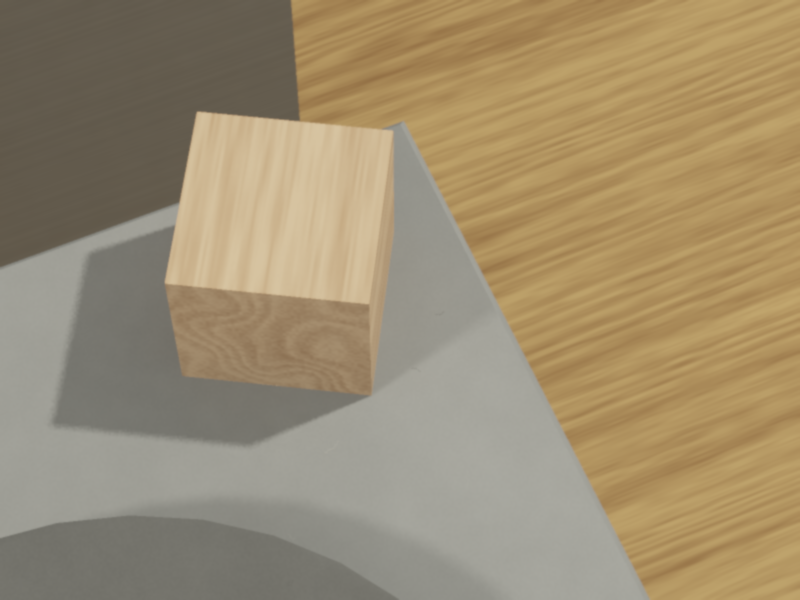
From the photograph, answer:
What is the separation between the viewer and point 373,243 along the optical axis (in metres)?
0.62

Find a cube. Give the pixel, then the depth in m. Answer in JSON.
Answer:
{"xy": [282, 253], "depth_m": 0.616}

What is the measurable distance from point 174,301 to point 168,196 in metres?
0.32

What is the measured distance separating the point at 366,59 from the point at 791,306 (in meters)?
0.36

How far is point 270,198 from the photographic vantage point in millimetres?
624

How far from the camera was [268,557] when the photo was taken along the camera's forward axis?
608mm

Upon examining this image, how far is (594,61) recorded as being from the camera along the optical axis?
168.8 cm

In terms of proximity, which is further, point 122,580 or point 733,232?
point 733,232

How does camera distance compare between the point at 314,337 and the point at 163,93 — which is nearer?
the point at 314,337

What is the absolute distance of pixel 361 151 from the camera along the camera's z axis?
632mm

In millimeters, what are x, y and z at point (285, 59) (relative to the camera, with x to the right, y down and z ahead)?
(-45, -94, 888)

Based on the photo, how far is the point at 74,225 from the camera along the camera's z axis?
36.45 inches

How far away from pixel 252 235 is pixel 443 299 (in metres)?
0.08

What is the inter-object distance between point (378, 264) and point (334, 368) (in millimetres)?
35

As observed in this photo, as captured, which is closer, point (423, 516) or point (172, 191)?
point (423, 516)

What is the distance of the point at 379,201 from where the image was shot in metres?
0.62

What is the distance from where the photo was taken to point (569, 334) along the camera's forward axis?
1579 mm

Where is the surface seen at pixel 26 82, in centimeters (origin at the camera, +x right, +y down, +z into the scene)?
(-13.6, -7.9, 83.2)
